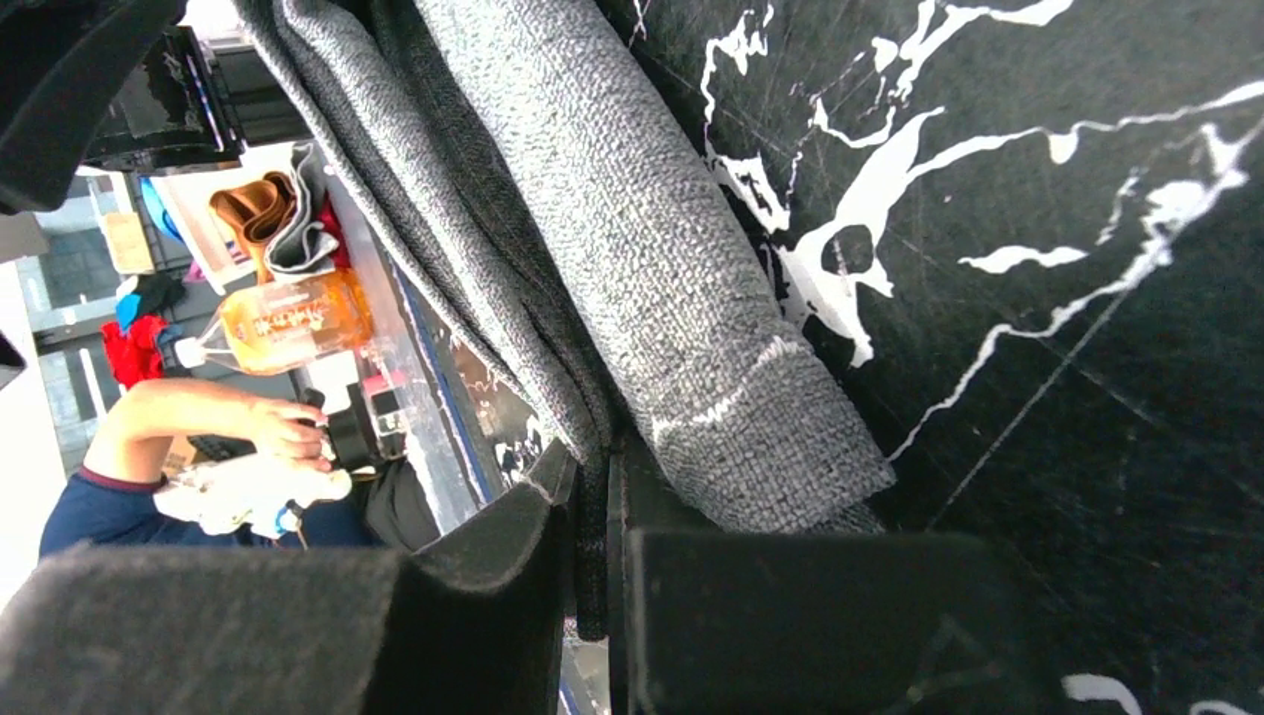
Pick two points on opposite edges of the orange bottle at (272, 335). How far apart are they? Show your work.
Actual size ≈ 10.1 cm
Opposite edges: (260, 286), (282, 371)
Size in the image = √((282 − 260)² + (371 − 286)²) = 88 px
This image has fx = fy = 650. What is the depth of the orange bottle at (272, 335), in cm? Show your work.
Distance from the camera = focal length × actual size ÷ size in the image = 650 × 10.1 ÷ 88 = 74.6 cm
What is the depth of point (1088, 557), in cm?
6.8
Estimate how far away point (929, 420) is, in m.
0.08
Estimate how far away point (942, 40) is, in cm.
6.5
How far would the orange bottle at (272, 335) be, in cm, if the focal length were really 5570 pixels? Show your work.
Distance from the camera = focal length × actual size ÷ size in the image = 5570 × 10.1 ÷ 88 = 639.3 cm
